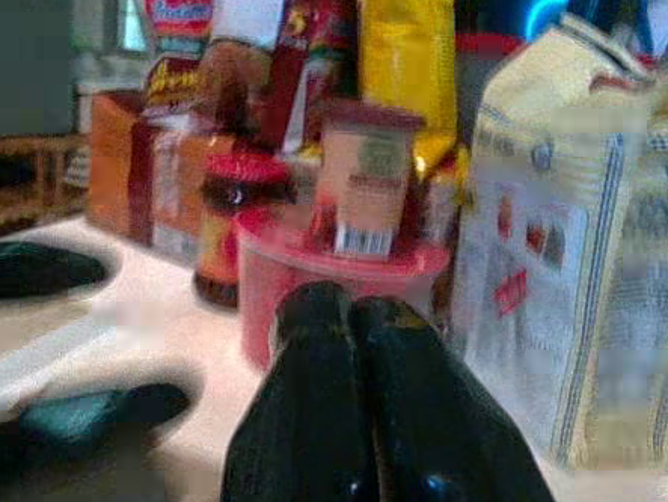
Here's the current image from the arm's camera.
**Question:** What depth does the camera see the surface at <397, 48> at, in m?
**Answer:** 0.410

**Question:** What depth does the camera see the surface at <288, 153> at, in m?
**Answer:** 0.455

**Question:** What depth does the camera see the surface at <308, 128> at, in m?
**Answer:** 0.456

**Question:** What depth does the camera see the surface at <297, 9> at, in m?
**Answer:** 0.427

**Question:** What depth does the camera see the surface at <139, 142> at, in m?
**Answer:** 0.500

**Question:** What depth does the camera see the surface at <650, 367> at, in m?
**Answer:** 0.308

